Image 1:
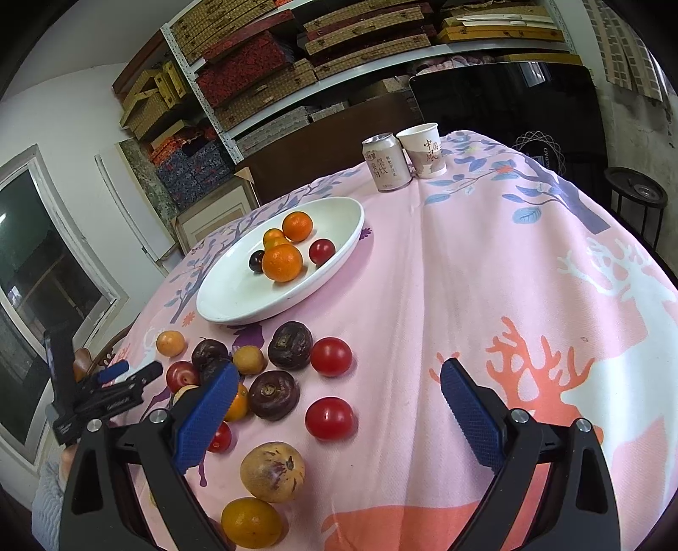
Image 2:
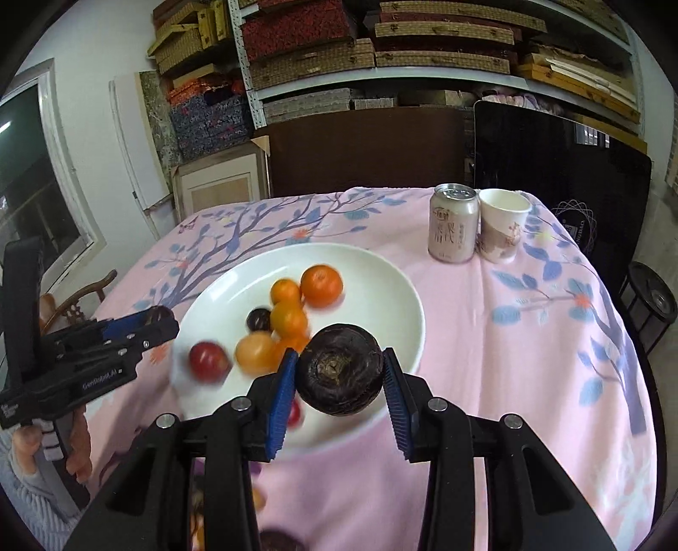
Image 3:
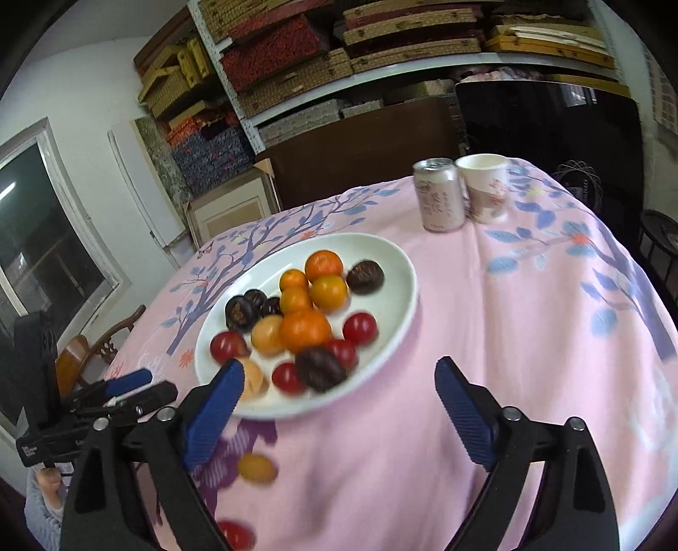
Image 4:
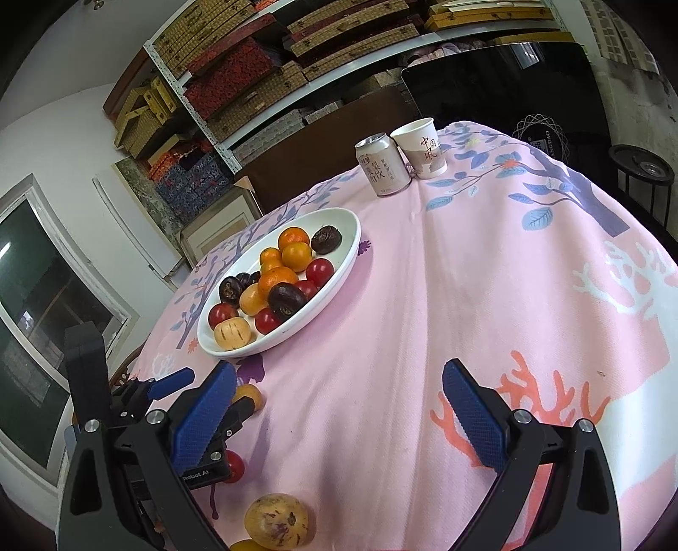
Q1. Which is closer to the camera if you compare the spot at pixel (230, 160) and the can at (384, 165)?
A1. the can at (384, 165)

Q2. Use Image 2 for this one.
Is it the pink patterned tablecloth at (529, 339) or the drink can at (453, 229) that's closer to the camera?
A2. the pink patterned tablecloth

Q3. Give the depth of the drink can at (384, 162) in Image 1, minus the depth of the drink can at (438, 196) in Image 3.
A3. 7.9 cm

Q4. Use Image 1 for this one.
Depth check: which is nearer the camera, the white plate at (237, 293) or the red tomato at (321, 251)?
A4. the red tomato

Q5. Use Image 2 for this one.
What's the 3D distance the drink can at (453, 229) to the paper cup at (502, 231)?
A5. approximately 6.5 cm

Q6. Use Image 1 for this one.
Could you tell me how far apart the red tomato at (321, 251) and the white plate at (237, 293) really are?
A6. approximately 14.6 cm

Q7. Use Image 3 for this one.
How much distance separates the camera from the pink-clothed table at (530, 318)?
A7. approximately 17.8 cm

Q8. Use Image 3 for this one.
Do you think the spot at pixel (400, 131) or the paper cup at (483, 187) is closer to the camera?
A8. the paper cup at (483, 187)

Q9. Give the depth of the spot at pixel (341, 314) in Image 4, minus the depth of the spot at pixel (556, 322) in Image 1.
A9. 11.7 cm

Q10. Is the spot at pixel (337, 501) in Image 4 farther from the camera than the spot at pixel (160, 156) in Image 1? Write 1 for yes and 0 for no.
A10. 0

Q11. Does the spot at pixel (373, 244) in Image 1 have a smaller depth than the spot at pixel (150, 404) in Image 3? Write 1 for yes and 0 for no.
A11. 0

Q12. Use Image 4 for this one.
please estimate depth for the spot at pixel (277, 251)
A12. approximately 35.4 cm

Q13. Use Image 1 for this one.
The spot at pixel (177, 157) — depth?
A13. approximately 120.8 cm

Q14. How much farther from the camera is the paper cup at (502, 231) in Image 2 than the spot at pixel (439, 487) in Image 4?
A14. 16.6 cm

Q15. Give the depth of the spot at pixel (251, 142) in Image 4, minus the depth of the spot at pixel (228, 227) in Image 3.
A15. -18.7 cm

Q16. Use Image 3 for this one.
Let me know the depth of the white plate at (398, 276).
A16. approximately 25.7 cm

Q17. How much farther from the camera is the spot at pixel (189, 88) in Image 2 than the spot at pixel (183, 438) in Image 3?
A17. 86.3 cm

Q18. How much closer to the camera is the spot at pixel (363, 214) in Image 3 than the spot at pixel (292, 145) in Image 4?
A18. 60.3 cm

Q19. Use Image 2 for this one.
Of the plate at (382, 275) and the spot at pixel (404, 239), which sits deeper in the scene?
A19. the spot at pixel (404, 239)

